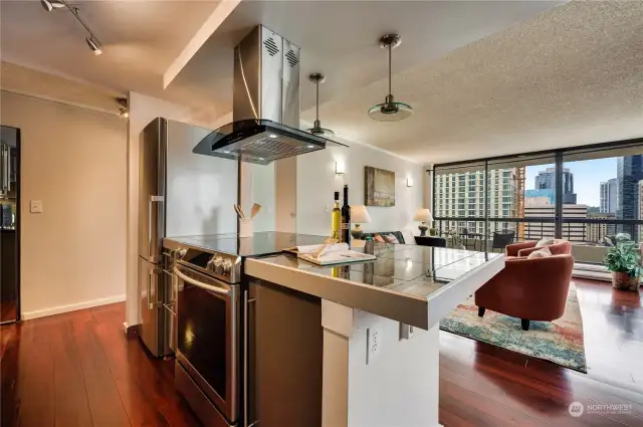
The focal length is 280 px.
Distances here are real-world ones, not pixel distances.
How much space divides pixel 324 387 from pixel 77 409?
1.60 meters

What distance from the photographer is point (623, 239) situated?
14.7 ft

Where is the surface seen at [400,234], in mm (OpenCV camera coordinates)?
(1560, 417, 5605)

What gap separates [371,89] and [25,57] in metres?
2.81

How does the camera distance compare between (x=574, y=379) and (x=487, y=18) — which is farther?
(x=574, y=379)

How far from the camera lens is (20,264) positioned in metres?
2.79

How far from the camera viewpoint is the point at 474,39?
166 centimetres

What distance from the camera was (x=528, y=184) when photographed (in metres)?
5.76

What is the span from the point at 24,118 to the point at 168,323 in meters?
2.64

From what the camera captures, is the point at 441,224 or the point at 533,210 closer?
the point at 533,210

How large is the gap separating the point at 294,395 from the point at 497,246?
5957 mm

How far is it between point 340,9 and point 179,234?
186 centimetres

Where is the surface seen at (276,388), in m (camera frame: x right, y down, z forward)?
(-0.18, 0.70, 1.13)

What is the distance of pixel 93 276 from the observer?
325 centimetres

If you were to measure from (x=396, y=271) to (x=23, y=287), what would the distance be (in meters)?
3.74

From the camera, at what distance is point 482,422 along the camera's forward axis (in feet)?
5.09

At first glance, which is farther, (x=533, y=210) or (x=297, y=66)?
(x=533, y=210)

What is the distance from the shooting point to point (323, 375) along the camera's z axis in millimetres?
958

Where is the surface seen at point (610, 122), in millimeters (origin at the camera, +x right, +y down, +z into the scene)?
(3851, -1219, 3779)

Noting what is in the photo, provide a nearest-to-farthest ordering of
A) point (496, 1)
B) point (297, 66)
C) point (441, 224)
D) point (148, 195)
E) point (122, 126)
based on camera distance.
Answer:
point (496, 1)
point (297, 66)
point (148, 195)
point (122, 126)
point (441, 224)

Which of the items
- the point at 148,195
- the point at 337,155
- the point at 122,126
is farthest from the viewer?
the point at 337,155

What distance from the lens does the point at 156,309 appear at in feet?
7.09

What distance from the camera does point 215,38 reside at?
66.7 inches
